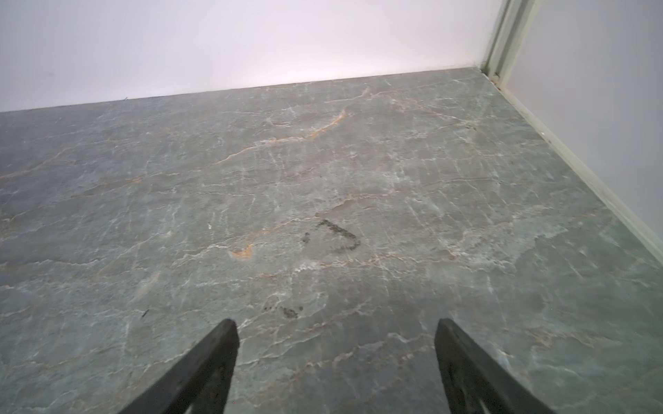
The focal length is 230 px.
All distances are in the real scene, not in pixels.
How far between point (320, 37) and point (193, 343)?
414mm

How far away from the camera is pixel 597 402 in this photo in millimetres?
122

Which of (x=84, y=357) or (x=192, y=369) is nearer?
(x=192, y=369)

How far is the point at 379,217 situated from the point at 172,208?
0.207 metres

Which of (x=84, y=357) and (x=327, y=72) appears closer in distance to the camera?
(x=84, y=357)

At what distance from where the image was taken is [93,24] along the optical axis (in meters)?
0.372

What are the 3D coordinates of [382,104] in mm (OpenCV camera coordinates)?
(73, -136, 324)

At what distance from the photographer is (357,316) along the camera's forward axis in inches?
6.32

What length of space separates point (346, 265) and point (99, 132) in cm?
43.0

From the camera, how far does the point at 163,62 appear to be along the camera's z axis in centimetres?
40.7

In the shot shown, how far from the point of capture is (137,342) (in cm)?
16.6

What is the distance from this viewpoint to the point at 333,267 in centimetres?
18.4

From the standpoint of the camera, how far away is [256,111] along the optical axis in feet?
1.137

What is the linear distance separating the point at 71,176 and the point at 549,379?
0.487 metres

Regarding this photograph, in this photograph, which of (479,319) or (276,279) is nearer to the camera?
(479,319)

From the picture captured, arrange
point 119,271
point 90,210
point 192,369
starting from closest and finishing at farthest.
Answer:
point 192,369 < point 119,271 < point 90,210

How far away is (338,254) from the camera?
190 millimetres

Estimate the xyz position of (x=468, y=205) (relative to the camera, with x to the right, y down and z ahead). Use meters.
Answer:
(0.122, -0.001, 0.205)

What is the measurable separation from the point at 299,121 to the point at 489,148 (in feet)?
0.759

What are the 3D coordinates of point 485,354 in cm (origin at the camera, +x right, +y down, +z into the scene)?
(4.8, 4.3, 7.3)

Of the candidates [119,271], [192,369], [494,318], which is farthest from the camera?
[119,271]

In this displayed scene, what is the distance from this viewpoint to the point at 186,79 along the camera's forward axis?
0.423m

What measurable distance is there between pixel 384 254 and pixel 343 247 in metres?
0.033
